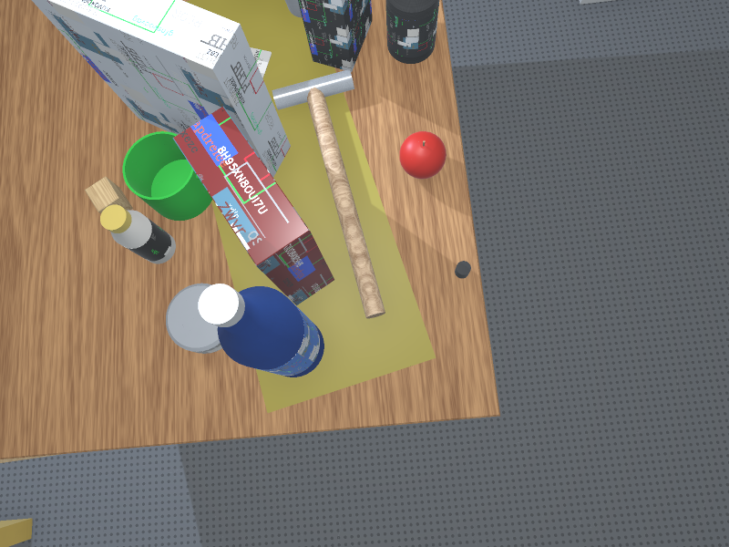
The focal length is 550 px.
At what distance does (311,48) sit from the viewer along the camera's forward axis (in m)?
0.756

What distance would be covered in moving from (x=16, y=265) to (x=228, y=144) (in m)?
0.411

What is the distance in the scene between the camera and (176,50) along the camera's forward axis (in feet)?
1.673

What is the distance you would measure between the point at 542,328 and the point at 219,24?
1.263 metres

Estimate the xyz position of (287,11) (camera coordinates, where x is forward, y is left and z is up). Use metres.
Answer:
(0.808, 0.113, 0.385)

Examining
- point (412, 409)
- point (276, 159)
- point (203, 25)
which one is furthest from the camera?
point (276, 159)

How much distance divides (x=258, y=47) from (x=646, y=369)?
129.6 centimetres

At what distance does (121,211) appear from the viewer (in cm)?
61.6

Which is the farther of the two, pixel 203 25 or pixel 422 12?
pixel 422 12

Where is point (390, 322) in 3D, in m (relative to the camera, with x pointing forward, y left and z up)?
(0.692, -0.033, -0.061)

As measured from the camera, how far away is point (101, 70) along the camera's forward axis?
0.658 m

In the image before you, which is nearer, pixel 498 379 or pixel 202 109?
pixel 202 109

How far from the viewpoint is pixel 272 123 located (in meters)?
0.672

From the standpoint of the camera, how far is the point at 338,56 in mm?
750

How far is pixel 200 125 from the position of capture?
540mm

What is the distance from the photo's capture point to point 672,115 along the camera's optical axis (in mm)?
1661

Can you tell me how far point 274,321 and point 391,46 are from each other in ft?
1.542
